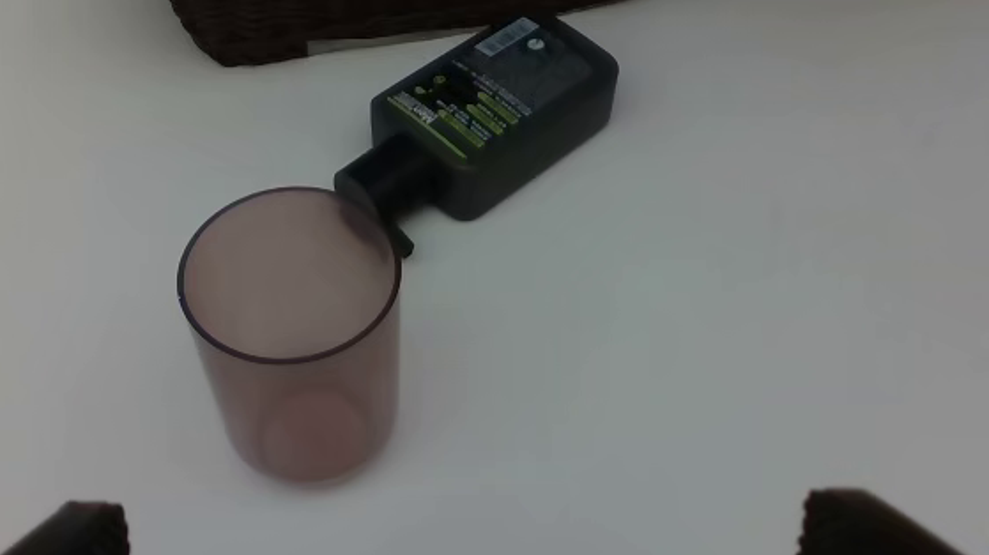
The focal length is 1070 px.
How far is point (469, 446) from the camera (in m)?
0.404
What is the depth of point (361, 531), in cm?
38.3
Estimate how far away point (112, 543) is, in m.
0.115
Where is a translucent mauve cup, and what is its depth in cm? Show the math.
Position in the image: (291, 273)
Opposite edges: (290, 188), (290, 479)
Size in the image = 479 - 188 = 291 px
True size ≈ 10.6 cm
Distance from the camera = focal length × true size / size in the image = 1070 × 10.6 / 291 = 39.0 cm
